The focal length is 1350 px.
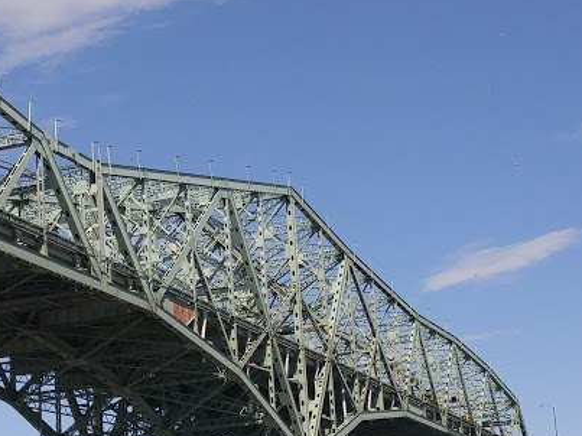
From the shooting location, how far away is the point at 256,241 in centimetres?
7833

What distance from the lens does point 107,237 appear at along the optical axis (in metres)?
59.0

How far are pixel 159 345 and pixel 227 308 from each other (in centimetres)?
610

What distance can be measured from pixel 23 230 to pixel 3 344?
583 inches

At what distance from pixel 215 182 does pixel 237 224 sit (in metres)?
3.05

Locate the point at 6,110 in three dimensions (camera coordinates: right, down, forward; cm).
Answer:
(-1090, -411, 5173)

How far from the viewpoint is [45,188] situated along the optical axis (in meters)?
54.2

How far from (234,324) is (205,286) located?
13.5ft

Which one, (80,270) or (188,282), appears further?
(188,282)

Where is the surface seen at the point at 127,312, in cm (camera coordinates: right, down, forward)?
(-724, 419, 5954)

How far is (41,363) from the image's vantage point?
67.4 m

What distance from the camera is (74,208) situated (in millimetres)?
54117

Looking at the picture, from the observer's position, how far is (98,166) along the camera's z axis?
187ft

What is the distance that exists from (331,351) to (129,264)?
24114 mm

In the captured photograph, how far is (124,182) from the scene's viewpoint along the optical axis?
6538 centimetres

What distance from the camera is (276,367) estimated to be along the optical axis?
242 ft

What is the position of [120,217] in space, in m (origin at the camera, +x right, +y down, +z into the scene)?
(-7.33, -0.02, 57.95)

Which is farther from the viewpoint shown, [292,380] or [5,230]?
[292,380]

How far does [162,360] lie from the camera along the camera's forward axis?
69.1 meters

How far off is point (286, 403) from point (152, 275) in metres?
16.8

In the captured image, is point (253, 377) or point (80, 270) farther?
point (253, 377)
